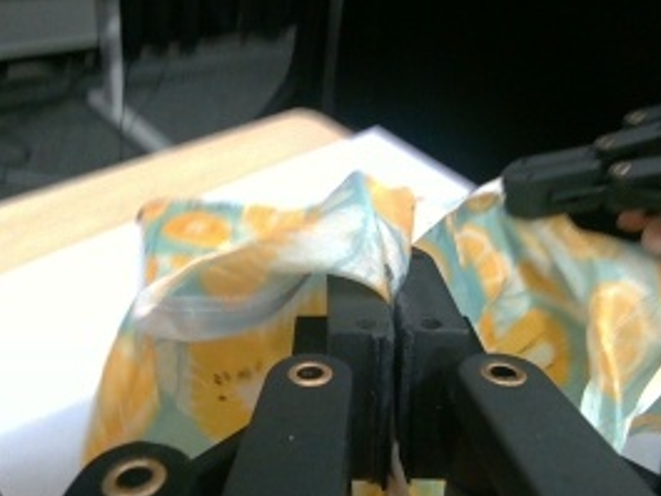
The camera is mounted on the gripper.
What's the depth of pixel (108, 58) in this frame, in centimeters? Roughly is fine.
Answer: 175 cm
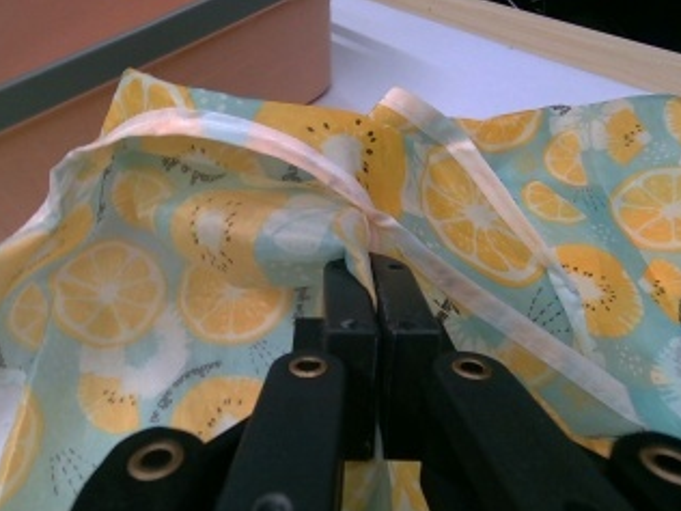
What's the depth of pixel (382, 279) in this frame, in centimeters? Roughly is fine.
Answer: 10 cm
